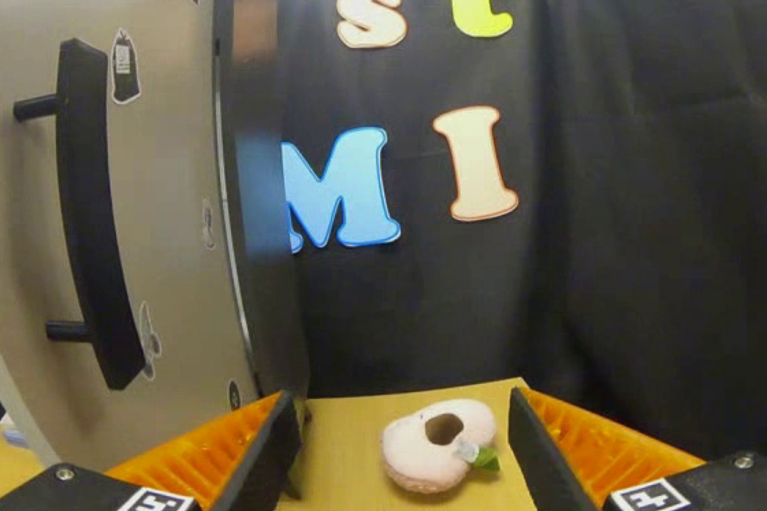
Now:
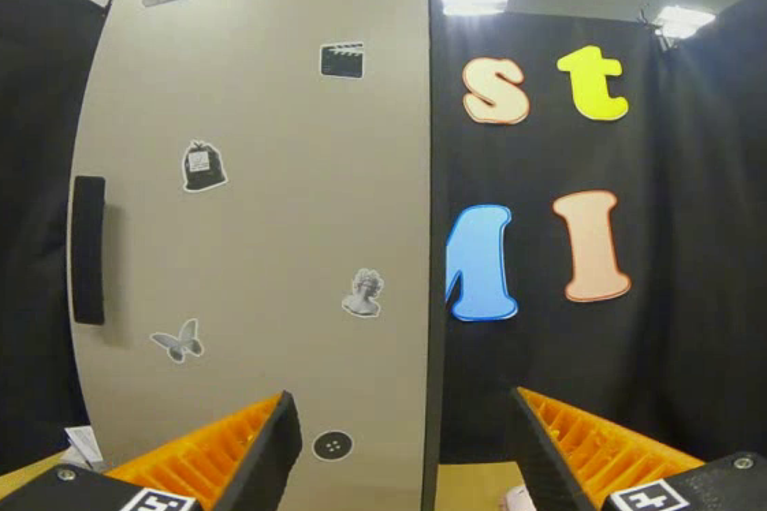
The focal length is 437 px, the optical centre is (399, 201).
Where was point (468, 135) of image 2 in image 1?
[342, 61]
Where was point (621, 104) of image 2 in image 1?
[504, 20]
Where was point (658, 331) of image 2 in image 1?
[552, 248]
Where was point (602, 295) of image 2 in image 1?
[489, 213]
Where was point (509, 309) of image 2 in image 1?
[392, 232]
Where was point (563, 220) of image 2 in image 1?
[444, 138]
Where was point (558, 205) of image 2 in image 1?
[438, 123]
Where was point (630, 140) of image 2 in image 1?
[515, 55]
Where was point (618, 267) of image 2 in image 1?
[504, 183]
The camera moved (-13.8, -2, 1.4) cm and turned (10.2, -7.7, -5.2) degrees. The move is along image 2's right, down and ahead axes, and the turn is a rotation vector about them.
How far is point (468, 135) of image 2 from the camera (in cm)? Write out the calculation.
Same point in image 1: (342, 61)
Lens distortion: too large to triangulate
Depth by eye ≈ 101.0 cm
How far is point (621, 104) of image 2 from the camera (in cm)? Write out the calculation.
Same point in image 1: (504, 20)
Lens distortion: too large to triangulate
Depth by eye ≈ 101.0 cm
